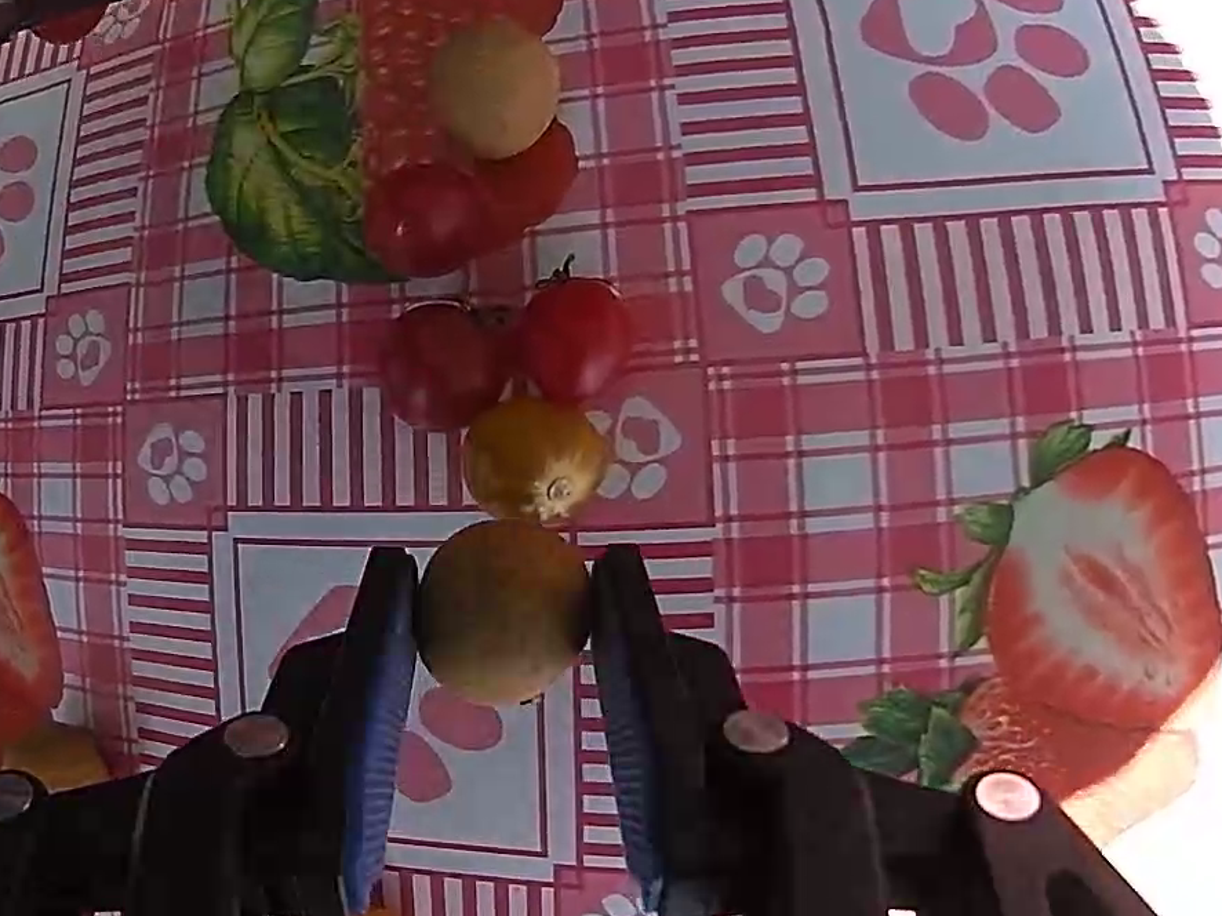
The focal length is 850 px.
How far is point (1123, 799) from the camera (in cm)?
11.1
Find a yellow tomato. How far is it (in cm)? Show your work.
Pixel: (535, 455)
Opposite edges: (464, 448), (605, 473)
Apparent size = sqrt((605 - 464)**2 + (473 - 448)**2) = 143 px
Actual size ~ 2.4 cm
Distance from the camera = focal length * actual size / apparent size = 850 * 2.4 / 143 = 14.3 cm
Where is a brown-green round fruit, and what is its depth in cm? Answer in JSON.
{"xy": [504, 607], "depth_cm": 10.9}
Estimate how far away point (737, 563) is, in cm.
14.1
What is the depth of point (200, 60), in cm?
19.2
